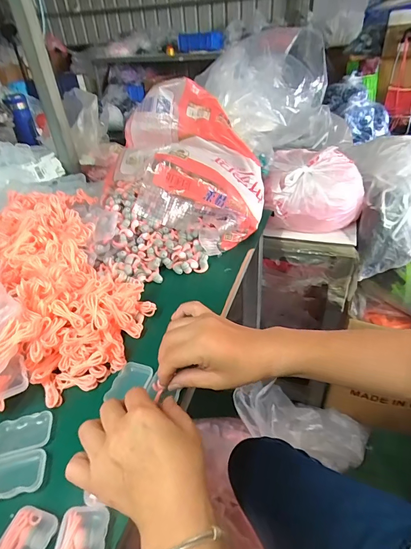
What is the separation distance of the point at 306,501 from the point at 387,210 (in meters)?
0.582

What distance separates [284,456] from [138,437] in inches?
13.86

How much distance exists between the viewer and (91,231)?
0.526 m

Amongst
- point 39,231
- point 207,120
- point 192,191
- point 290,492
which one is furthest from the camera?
point 207,120

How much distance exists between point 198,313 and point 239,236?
0.238 m

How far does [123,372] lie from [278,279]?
0.563m

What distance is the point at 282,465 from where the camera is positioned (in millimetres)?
501

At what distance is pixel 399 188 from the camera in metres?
0.718

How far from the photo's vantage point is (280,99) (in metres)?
0.940

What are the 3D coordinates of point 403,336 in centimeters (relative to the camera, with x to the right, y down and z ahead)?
(20.2, 6.3, 35.2)

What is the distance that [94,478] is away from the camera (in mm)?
265

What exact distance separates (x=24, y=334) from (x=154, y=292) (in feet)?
0.642

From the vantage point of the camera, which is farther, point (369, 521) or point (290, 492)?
point (290, 492)

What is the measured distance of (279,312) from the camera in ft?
4.204

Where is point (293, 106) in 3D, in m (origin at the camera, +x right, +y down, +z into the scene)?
(0.230, -0.441, 0.906)

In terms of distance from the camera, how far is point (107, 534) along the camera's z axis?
267 millimetres

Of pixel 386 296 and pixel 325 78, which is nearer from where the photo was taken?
pixel 386 296

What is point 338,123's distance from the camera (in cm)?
92.9

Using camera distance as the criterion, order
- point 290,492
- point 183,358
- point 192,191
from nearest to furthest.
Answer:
point 183,358 < point 290,492 < point 192,191

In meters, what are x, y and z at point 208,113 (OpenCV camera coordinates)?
(0.006, -0.306, 0.657)

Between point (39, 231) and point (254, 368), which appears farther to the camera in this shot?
point (39, 231)

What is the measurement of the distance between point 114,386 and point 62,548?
0.142 metres

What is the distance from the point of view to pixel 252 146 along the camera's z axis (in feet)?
2.615
